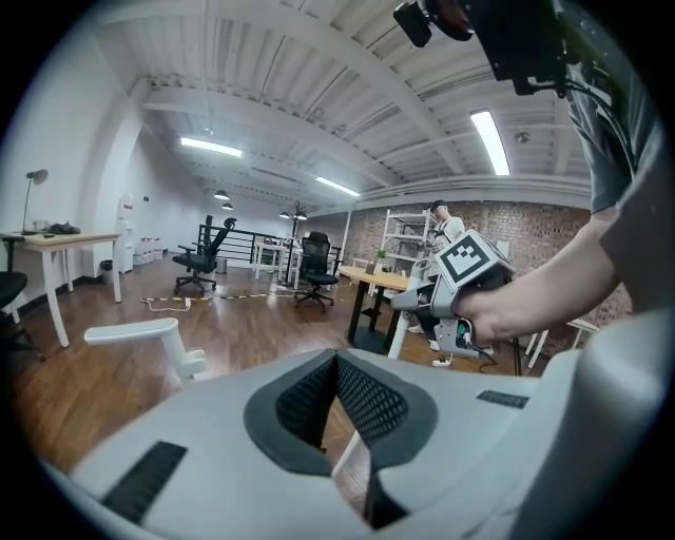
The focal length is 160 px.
Is the surface at (375, 342) or the surface at (320, 132) the nearer one?
Answer:
Pretty sure it's the surface at (375, 342).
please estimate depth for the surface at (360, 135)
In centimeters, please.
Answer:
The depth is 296 cm.
Range to the surface at (254, 139)? In centimeters, please.
Answer:
Approximately 337 cm.
How far away does the surface at (326, 136) sit from the point where this was shot? In centimeters, please.
Answer:
Roughly 298 cm.
Tell me the distance from the camera to the surface at (307, 141). In centimeters, please.
Answer:
Roughly 286 cm from the viewpoint.
How far does the camera sit from the surface at (273, 208)? In centimeters, please.
Answer:
I'd say 739 cm.
